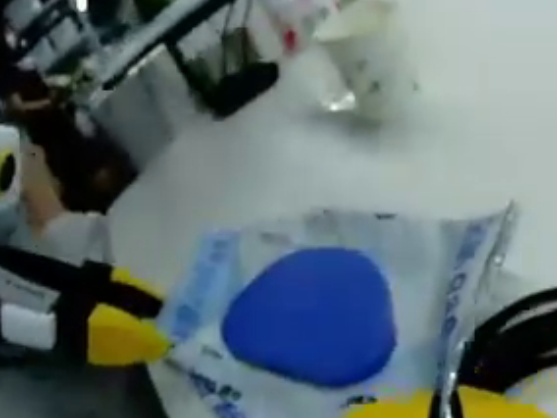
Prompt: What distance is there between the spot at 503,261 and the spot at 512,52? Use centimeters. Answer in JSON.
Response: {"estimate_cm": 20.8}

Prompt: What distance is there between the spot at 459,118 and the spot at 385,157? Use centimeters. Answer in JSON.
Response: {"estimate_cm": 5.7}

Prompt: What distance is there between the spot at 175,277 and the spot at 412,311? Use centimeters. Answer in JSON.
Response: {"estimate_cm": 20.2}

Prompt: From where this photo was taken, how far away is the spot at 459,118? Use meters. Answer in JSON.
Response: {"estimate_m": 0.253}

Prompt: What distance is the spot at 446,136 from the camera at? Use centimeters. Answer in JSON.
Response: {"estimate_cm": 24.9}

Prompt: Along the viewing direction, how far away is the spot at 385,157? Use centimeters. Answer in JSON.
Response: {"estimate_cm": 26.7}

